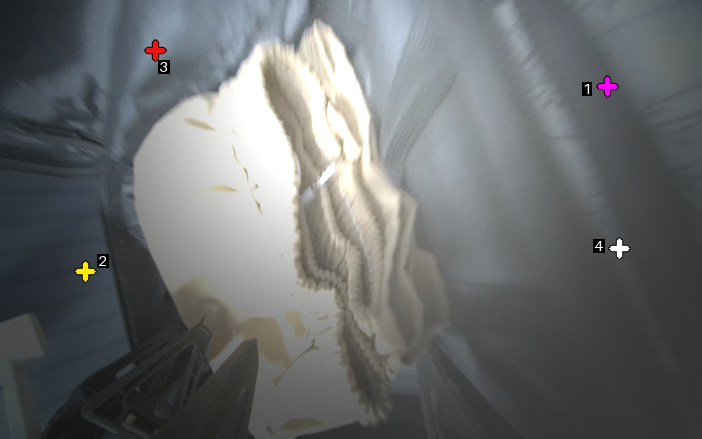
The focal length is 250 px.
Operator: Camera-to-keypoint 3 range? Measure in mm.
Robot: As far as I can tell, keypoint 3 is 157 mm from the camera.
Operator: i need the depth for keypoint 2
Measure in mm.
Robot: From where the picture was taken, keypoint 2 is about 539 mm away.
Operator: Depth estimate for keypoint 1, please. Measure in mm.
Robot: The camera is separated from keypoint 1 by 104 mm.
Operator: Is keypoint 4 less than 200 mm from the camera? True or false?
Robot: true
